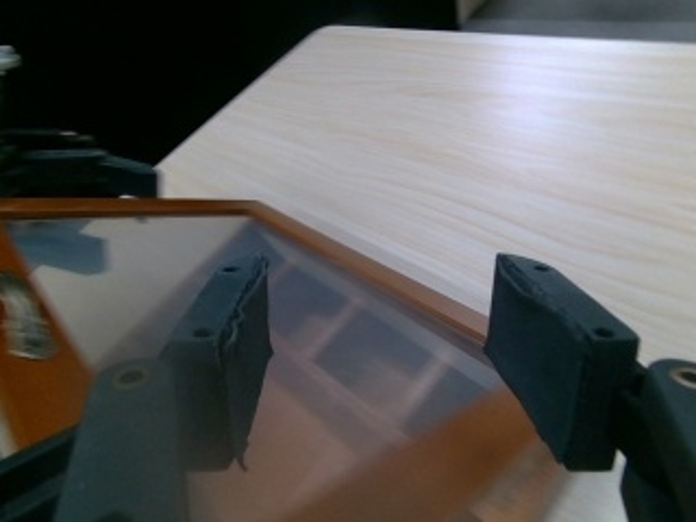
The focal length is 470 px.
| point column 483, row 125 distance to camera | 41.9 cm |
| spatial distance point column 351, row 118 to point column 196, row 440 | 45.9 cm |
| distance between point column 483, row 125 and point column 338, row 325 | 26.4 cm |
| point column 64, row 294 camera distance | 19.4 cm |
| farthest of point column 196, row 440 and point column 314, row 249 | point column 314, row 249 |
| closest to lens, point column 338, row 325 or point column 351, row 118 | point column 338, row 325 |
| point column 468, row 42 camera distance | 51.7 cm |
